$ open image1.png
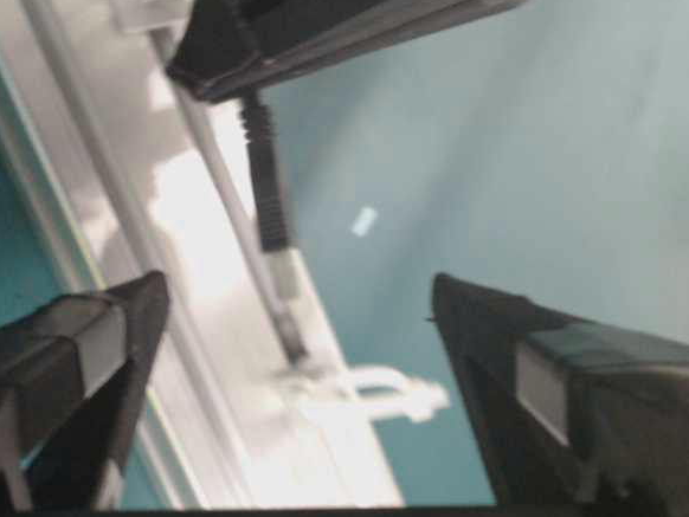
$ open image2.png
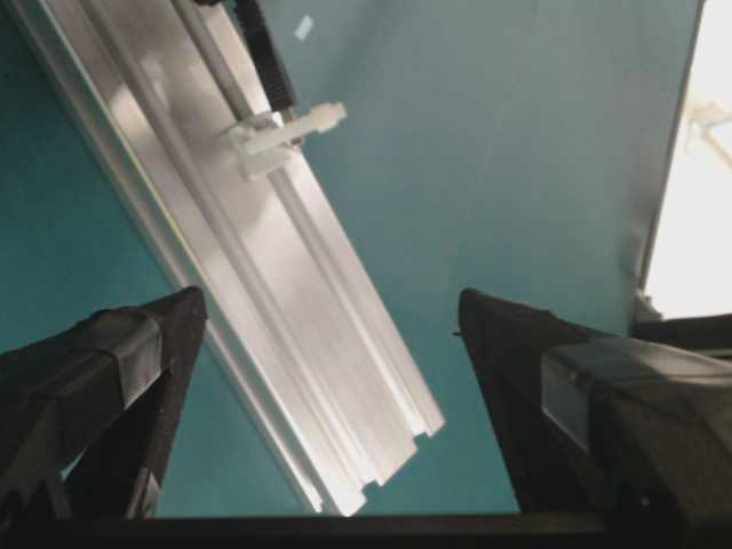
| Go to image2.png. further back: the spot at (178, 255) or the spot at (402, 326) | the spot at (402, 326) |
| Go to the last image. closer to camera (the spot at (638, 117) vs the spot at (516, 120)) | the spot at (516, 120) |
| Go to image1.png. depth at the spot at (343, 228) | 0.265 meters |
